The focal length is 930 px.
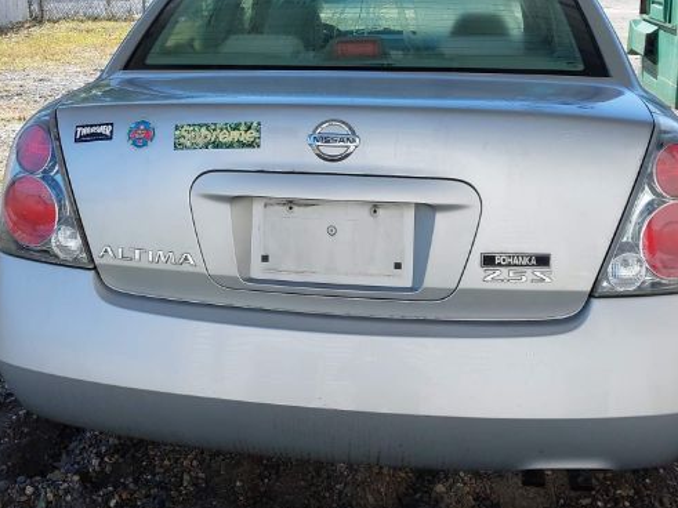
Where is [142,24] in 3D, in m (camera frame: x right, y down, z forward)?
(-0.64, -0.75, 2.96)

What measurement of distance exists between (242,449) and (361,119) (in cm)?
82

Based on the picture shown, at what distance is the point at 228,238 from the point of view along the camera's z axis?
2.10m

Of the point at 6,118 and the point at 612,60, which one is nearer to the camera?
the point at 612,60

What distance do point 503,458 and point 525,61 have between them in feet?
3.74

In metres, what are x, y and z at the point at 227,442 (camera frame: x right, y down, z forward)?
(-0.26, 0.44, 2.18)

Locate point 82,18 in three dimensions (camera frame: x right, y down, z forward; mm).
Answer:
(-6187, -5670, 21669)

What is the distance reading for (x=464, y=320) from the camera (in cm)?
208

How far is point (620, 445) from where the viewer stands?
211cm

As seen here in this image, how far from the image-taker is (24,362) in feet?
7.34

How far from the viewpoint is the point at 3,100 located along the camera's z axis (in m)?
10.3

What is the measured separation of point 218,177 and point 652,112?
3.40 feet

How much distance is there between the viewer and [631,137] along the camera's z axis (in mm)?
2091

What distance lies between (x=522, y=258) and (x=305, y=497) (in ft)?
3.56

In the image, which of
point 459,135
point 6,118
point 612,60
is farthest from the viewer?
point 6,118

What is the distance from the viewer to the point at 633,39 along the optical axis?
1010 centimetres

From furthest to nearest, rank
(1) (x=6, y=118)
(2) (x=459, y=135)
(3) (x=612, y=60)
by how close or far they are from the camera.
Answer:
(1) (x=6, y=118) > (3) (x=612, y=60) > (2) (x=459, y=135)

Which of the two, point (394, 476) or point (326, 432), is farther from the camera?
point (394, 476)

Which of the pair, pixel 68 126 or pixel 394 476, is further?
pixel 394 476

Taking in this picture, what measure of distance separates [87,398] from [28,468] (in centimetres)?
77

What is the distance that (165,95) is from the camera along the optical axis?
226 cm

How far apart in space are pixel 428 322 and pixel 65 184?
3.03ft

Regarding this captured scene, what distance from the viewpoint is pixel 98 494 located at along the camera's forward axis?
2.66 metres
